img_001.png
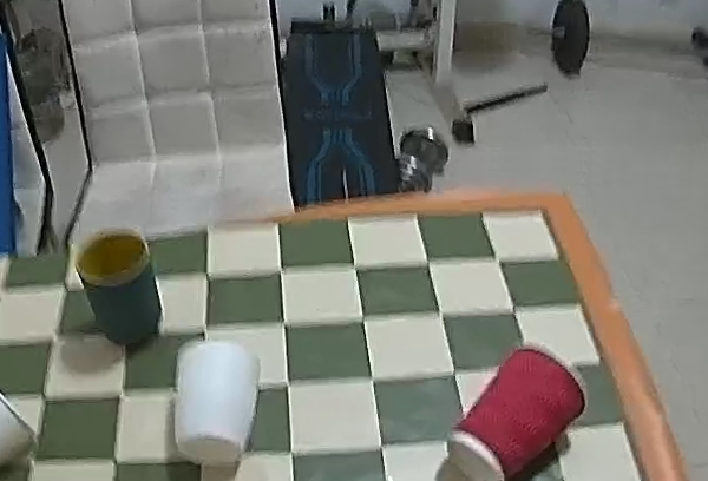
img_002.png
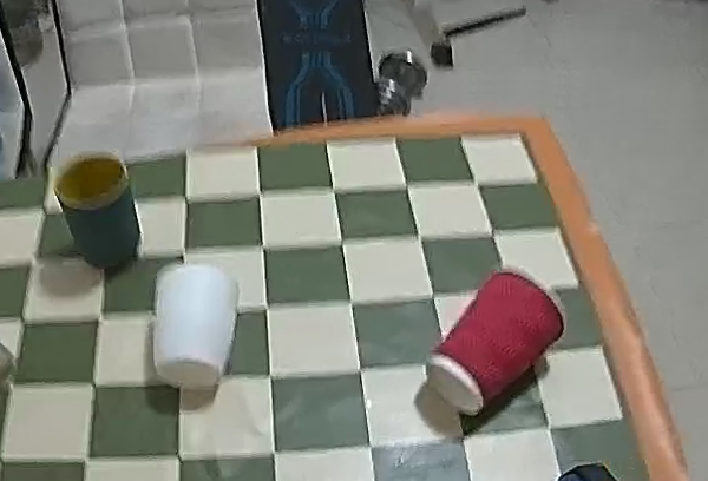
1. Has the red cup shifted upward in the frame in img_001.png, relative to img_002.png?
No.
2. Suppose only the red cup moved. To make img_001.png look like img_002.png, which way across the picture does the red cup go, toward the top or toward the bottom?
Toward the top.
